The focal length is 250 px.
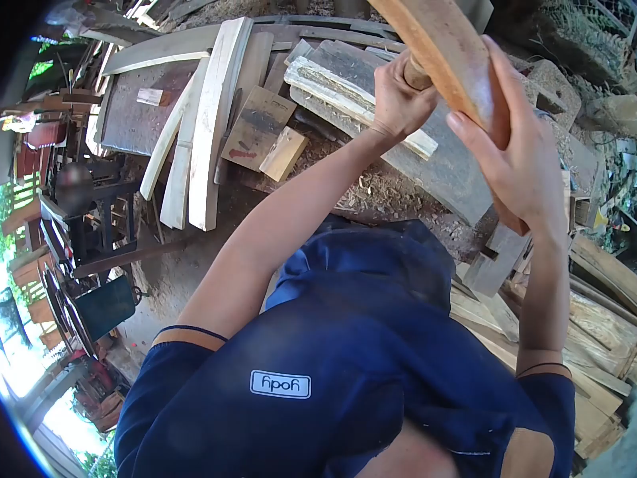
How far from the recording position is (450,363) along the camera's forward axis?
13.9 centimetres

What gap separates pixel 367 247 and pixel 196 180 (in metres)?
0.546

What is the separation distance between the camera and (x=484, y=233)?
0.527 m

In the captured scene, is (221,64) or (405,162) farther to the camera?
(221,64)

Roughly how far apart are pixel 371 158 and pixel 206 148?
50.7cm

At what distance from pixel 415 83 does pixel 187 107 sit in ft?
2.145

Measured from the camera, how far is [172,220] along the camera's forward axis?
71.0cm

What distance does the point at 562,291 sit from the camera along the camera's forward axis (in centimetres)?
14.8

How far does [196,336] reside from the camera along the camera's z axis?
6.44 inches

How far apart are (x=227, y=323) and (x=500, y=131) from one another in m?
0.270

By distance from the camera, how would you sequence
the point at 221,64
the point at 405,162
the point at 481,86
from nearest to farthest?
the point at 481,86
the point at 405,162
the point at 221,64

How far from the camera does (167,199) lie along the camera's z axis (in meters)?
0.697

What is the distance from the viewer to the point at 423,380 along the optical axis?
13.1 centimetres

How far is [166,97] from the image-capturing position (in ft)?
2.064

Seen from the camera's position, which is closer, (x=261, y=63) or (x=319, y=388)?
(x=319, y=388)

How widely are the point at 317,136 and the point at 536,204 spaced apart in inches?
20.11

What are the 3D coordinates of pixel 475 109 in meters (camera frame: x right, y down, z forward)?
(0.113, -0.098, 0.135)

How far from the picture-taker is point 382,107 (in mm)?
232

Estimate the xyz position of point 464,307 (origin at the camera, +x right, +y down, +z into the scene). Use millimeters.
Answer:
(684, 330, 983)

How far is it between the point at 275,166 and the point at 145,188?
1.804 feet

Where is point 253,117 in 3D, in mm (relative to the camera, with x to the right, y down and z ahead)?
(-164, -287, 522)

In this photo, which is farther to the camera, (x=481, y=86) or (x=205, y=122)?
(x=205, y=122)

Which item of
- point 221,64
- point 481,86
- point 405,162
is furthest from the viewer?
point 221,64
